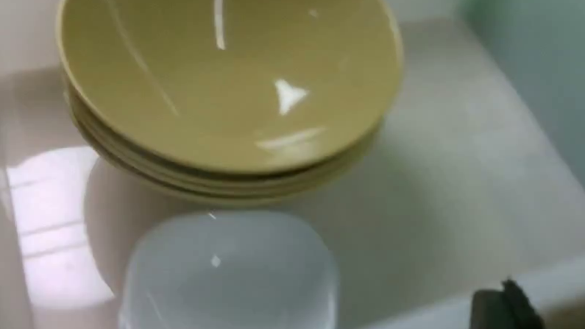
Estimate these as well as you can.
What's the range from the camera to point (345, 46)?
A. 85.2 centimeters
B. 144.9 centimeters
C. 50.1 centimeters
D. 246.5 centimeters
C.
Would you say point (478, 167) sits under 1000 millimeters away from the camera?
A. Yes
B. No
A.
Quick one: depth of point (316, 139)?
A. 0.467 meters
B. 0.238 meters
A.
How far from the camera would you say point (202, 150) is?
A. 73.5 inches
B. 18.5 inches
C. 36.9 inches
B.
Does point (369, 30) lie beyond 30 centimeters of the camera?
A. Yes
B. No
A.
